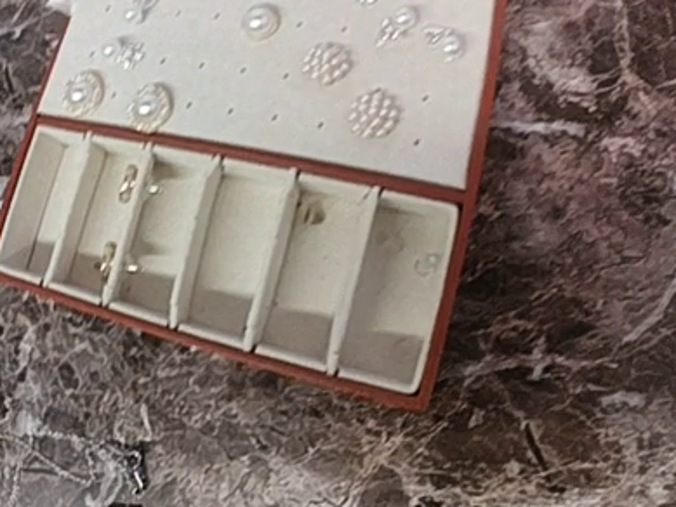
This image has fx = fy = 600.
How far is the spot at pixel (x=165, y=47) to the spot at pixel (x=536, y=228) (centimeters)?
Around 13.5 cm.
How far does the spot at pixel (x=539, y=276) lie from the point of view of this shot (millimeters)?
I'd say 182 mm.
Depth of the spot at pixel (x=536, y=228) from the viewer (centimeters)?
Approximately 18.4 cm.
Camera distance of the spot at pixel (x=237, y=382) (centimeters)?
That's 19.0 cm.
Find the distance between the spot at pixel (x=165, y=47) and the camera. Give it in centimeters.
The spot at pixel (x=165, y=47) sits about 18.6 cm away.
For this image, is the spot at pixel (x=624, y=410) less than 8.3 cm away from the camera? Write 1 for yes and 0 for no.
0
